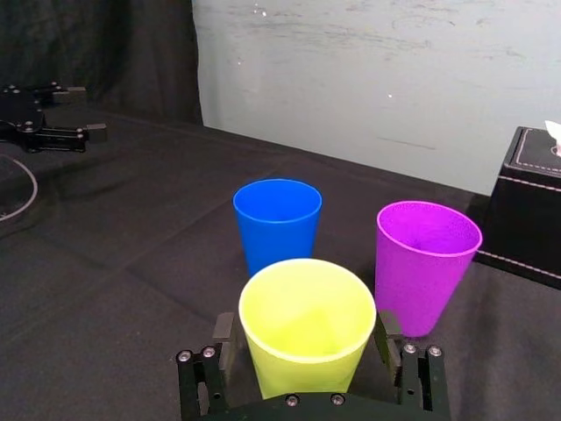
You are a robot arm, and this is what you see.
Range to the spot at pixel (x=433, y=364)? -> 14.5 centimeters.
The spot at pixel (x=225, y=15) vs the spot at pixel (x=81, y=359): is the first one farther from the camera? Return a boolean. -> True
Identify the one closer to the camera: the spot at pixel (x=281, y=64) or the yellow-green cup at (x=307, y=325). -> The yellow-green cup at (x=307, y=325).
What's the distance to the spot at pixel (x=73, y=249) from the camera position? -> 32.6 centimeters.
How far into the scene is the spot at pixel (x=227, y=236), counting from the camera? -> 34.8 centimeters.
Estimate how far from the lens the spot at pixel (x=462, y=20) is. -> 56.9 centimeters.
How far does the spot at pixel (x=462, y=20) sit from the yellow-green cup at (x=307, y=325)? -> 60.6 centimeters.
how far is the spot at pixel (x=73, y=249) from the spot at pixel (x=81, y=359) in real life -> 13.5 centimeters.
